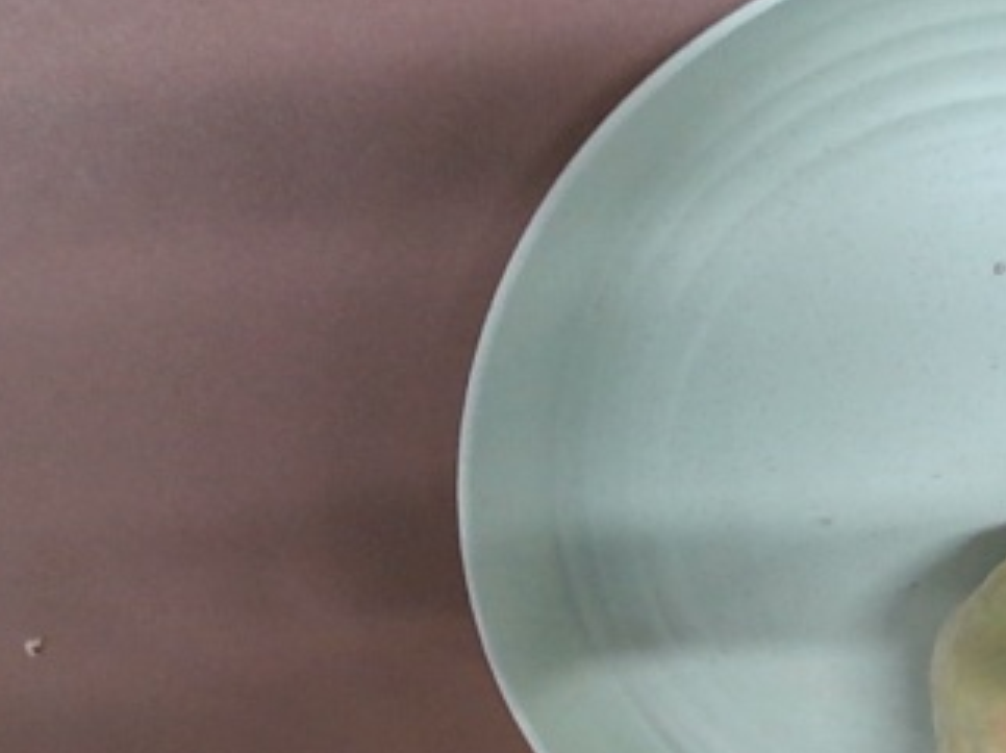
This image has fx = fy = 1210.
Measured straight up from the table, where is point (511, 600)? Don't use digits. two centimetres
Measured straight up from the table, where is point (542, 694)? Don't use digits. two centimetres
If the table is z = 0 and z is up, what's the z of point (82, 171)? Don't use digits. zero centimetres
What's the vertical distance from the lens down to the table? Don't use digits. twenty-four centimetres
